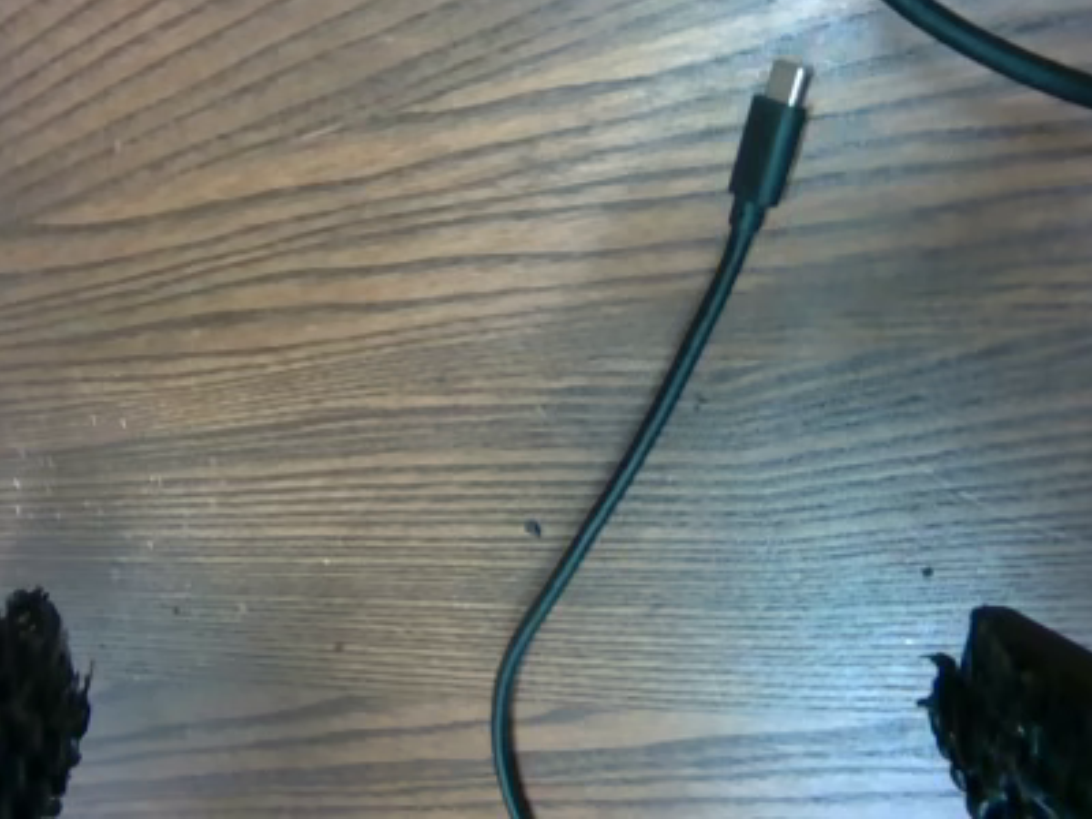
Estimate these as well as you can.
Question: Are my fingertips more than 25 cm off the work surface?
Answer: No.

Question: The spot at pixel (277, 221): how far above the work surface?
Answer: 0.0 cm.

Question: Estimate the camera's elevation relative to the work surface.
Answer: 18.6 cm.

